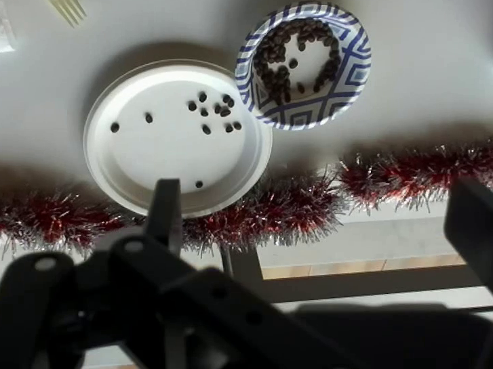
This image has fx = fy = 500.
**Locate a white plate with one point.**
(158,153)

**Give a pixel on a bowl, and its distance along the optical axis in millimeters.**
(353,59), 555 mm

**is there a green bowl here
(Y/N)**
N

**Find a tinsel garland and give the pixel.**
(415,173)

